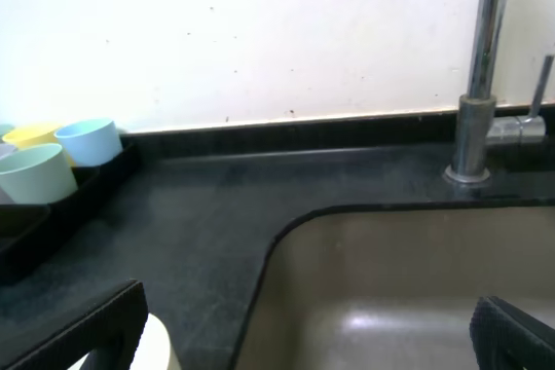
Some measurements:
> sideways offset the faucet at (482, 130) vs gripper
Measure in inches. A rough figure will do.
right 6in
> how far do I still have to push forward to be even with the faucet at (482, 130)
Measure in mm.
~271mm
